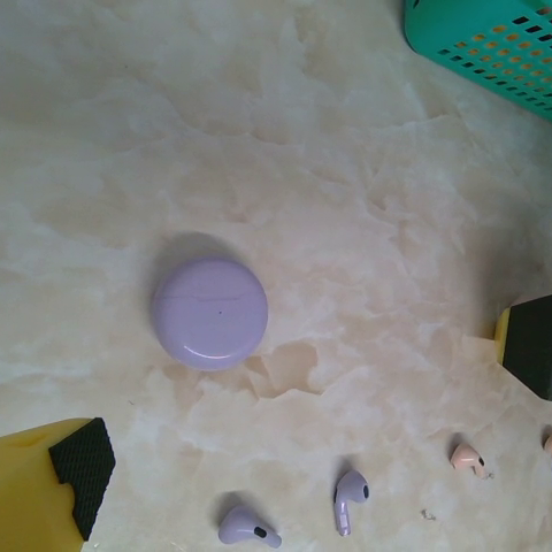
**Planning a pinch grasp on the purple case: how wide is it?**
roughly 48 millimetres

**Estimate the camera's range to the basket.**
roughly 262 millimetres

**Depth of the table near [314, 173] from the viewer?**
roughly 242 millimetres

